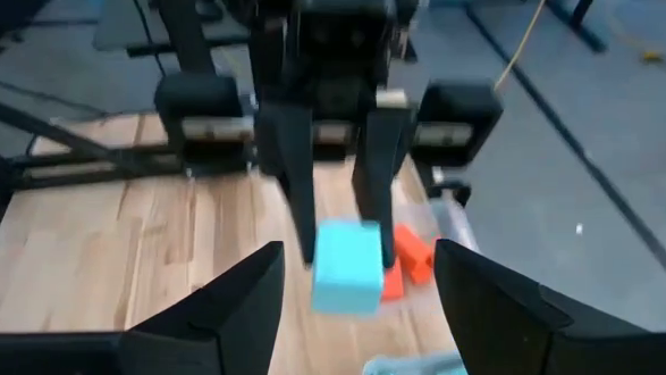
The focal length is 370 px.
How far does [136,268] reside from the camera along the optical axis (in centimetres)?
55.7

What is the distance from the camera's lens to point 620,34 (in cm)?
297.9

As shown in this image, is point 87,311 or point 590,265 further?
point 590,265

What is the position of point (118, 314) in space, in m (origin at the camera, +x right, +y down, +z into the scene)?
(-0.305, 0.180, 0.512)

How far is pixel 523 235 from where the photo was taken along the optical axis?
1712 millimetres

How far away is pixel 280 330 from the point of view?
51.2cm

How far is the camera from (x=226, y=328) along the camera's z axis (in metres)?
0.062

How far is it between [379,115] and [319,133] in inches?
1.49

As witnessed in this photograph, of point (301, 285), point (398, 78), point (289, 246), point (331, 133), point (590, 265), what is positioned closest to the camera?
point (331, 133)

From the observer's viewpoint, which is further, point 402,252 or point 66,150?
point 66,150

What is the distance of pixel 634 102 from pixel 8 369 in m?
3.188

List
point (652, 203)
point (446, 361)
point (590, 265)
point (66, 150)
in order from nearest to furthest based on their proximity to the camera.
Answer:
point (446, 361), point (66, 150), point (590, 265), point (652, 203)

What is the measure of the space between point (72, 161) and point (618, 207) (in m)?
2.272

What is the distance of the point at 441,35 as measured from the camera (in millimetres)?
2847

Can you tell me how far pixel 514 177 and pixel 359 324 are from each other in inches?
67.55

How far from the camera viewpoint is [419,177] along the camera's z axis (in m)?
0.703

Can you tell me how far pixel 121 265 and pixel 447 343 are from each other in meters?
0.499

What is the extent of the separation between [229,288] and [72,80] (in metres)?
2.673

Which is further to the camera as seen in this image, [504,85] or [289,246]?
[504,85]

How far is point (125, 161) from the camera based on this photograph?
0.627m

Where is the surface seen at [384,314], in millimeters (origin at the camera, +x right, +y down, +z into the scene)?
(74, 185, 534)

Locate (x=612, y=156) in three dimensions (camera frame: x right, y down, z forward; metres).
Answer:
(1.589, -0.177, 2.090)

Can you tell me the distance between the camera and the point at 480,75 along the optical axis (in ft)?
8.312
